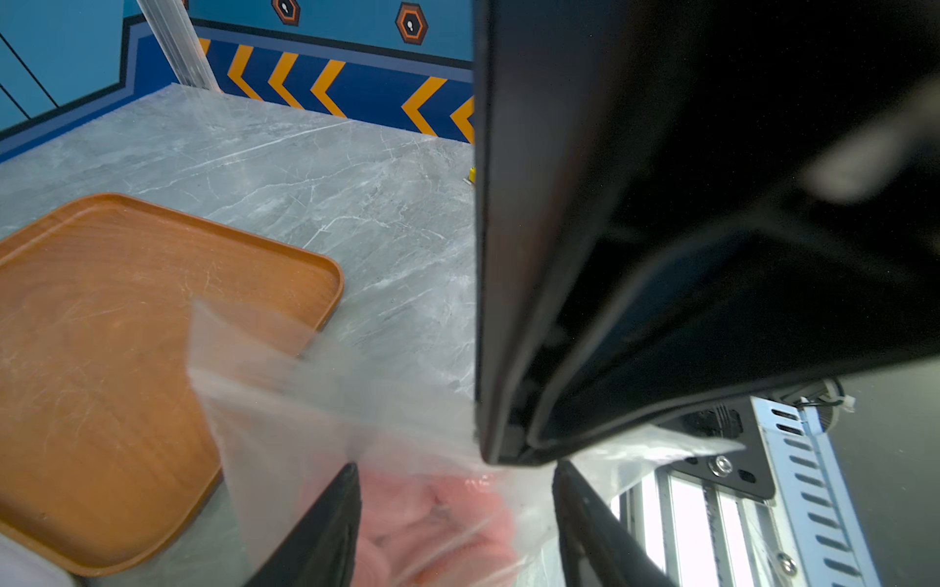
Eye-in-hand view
1. What left-right shift would put the TCP in line with the brown tray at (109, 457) (centimetres)?
left by 22
2. What left-right shift would put the TCP in line with the ziploc bag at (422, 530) (centimetres)?
left by 2
3. would 5 cm of forward travel leave the gripper short of the brown tray
True or false?
True
4. What distance along the pointing axis separates the jaws from the ziploc bag (centimetres)? Digits only.
5
